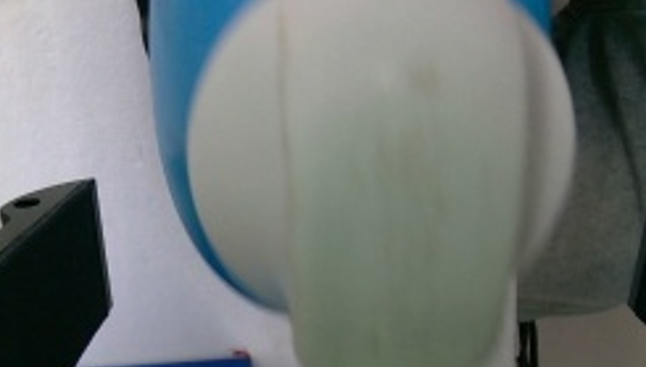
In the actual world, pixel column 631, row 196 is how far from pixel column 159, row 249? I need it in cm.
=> 31.6 centimeters
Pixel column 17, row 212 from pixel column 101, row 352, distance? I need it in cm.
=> 25.1 centimeters
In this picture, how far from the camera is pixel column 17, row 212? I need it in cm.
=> 8.5 centimeters
